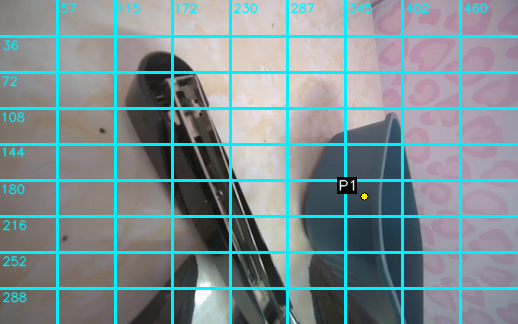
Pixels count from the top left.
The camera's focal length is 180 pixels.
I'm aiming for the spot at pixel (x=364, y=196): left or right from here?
Going by the photo, right.
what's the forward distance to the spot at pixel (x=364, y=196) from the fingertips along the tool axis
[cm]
Close to 4.3 centimetres.
